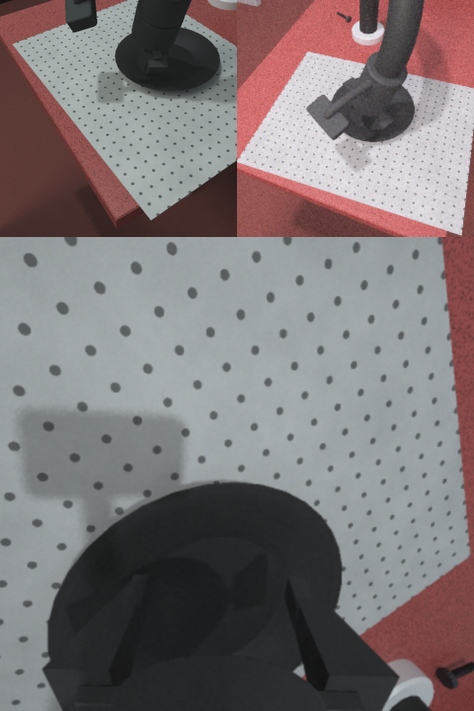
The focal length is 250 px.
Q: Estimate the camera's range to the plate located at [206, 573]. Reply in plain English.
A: The plate located at [206, 573] sits about 0.155 m away.
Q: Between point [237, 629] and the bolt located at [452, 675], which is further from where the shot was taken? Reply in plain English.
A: The bolt located at [452, 675] is deeper.
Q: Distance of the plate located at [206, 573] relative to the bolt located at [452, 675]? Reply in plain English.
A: Roughly 0.350 m.
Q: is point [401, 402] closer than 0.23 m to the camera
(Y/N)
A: Y
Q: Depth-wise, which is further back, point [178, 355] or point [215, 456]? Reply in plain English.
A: Point [215, 456], by depth.
